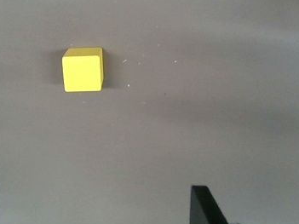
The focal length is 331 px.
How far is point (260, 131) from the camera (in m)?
0.511
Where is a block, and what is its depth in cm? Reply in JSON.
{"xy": [81, 69], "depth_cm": 43.1}
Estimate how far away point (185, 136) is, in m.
0.518
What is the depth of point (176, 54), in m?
0.475
